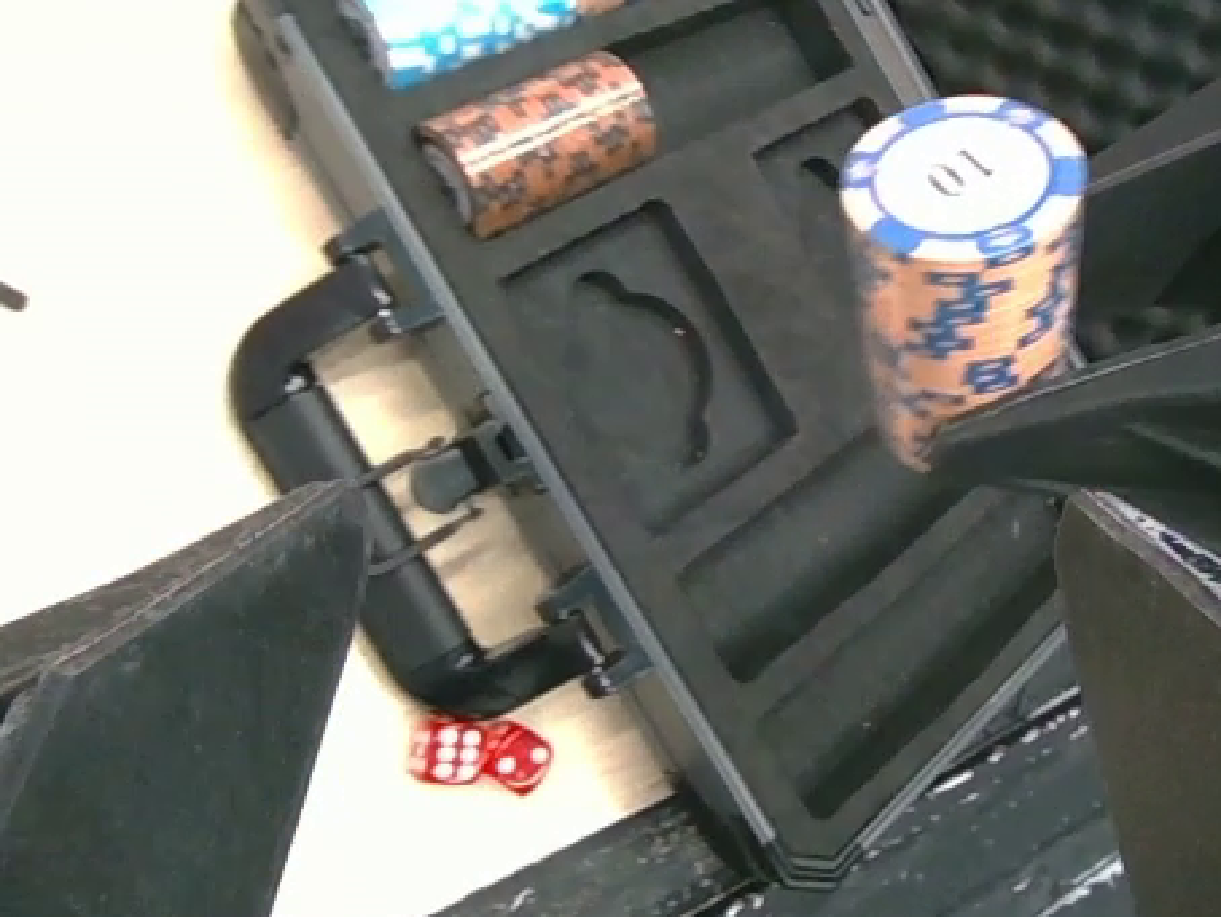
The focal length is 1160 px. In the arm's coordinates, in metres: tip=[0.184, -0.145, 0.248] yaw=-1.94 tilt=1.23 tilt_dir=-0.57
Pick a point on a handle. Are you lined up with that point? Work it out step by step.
Handle: pixel (471, 681)
Spot straight below the gripper: (332, 626)
Error right in the picture ≈ 0.038 m
Error up in the picture ≈ -0.015 m
Picture right, in the arm's axes = (cos(yaw), sin(yaw)) = (cos(-1.94), sin(-1.94)) = (-0.361, -0.933)
Picture up, in the arm's axes = (-sin(yaw), cos(yaw)) = (0.933, -0.361)
Move = error right × picture right + error up × picture up = 0.038 × (-0.361, -0.933) + (-0.015) × (0.933, -0.361) = (-0.028, -0.030) m
Target = tip + move = (0.184, -0.145) + (-0.028, -0.030) = (0.156, -0.175) m
Distance to move = √((-0.028)² + (-0.030)²) = 0.041 m
Lined up (within 0.02 m)? 0.041 ≥ 0.02, so no
